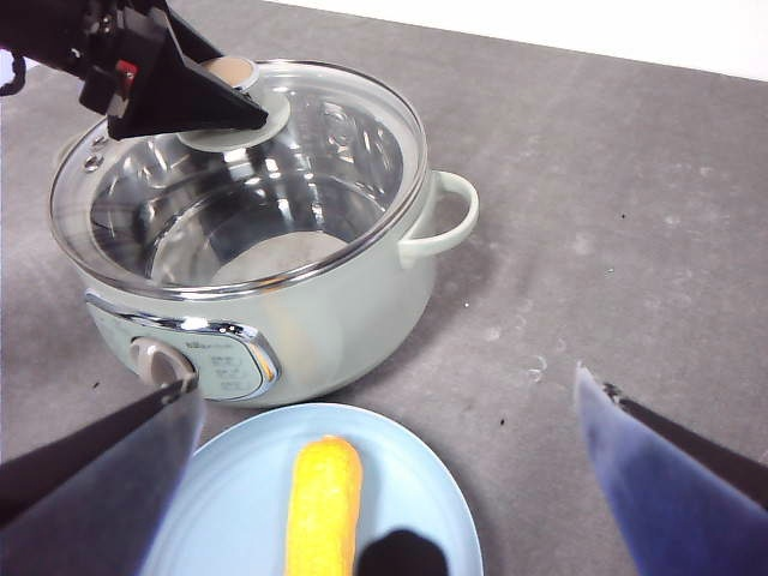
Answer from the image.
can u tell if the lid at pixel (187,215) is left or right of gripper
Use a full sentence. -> The lid at pixel (187,215) is positioned to the gripper's left.
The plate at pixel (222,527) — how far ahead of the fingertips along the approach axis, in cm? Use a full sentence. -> The plate at pixel (222,527) lies ahead of the gripper tips, along the gripper axis, by 13.9cm.
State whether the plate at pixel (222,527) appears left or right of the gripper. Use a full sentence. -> In this image, the plate at pixel (222,527) sits on the gripper's left.
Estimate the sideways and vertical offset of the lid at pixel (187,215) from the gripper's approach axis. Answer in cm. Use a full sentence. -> Aligning the claw with the lid at pixel (187,215) in the end effector's frame takes 16.5cm left and 3.2cm down.
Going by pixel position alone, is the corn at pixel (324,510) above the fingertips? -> No.
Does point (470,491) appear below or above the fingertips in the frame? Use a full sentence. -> In the frame, point (470,491) is below the fingertips.
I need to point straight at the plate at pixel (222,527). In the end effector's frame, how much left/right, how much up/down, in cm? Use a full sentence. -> To line the gripper up with the plate at pixel (222,527) in its own frame, it should move 10.3cm left and 18.2cm down.
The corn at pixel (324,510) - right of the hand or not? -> No.
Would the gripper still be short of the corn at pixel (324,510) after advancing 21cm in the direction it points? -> No.
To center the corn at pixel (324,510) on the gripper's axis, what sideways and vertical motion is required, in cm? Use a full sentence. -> The alignment correction needed for the corn at pixel (324,510) in the gripper frame is 3.9cm left and 15.7cm down.
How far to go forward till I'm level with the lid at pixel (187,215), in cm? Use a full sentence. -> For the fingertips to be even with the lid at pixel (187,215), the arm must advance 31.3cm.
